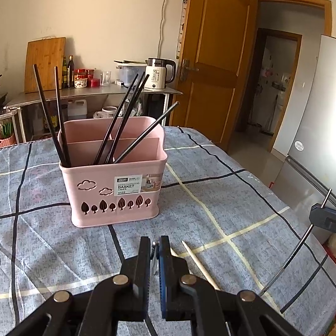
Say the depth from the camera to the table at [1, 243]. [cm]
~19.4 cm
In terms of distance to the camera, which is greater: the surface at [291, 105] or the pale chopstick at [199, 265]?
The surface at [291, 105]
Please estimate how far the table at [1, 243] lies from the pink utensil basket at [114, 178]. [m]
~0.217 m
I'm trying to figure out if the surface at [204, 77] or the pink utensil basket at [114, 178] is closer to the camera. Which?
The pink utensil basket at [114, 178]
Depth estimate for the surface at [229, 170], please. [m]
~0.482 m
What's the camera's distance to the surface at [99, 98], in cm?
~149.6 cm
